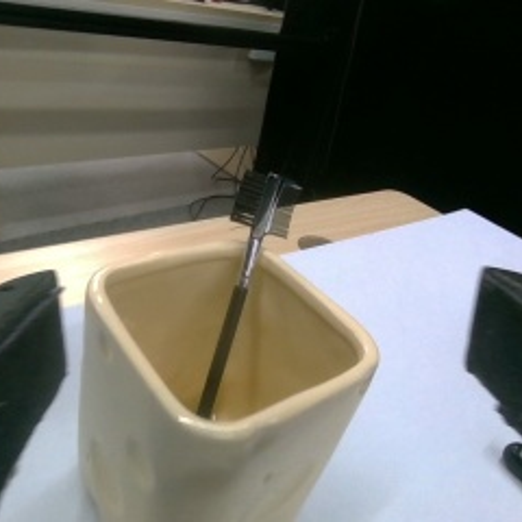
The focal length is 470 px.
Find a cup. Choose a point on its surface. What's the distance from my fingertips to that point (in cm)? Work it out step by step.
Where the fingertips would meet: pixel (260, 292), depth ≈ 11.4 cm
Cup: pixel (179, 466), depth ≈ 12.7 cm
Forward = object depth − fingertip depth = 12.7 − 11.4 = 1.3 cm
Right of the fingertips ≈ -2.1 cm
Down from the fingertips ≈ 4.8 cm
Straight-line distance = √(forward² + right² + down²) = √(1.3² + (-2.1)² + 4.8²) = 5.4 cm
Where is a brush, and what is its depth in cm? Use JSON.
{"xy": [268, 192], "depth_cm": 19.4}
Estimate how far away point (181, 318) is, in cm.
20.0
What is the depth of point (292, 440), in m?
0.138
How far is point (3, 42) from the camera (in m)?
1.169
